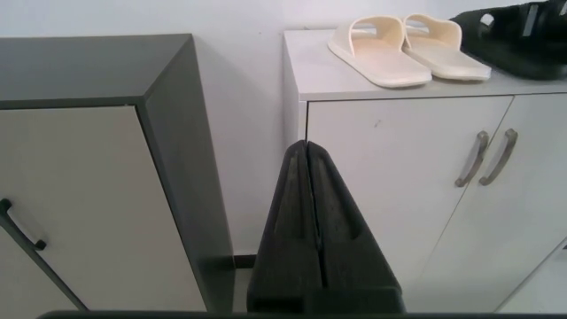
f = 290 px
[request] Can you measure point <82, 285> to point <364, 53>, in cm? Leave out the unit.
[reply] 61.7
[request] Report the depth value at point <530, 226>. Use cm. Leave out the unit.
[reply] 52.1
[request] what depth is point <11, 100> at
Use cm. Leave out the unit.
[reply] 33.0
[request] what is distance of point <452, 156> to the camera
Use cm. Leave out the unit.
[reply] 41.8
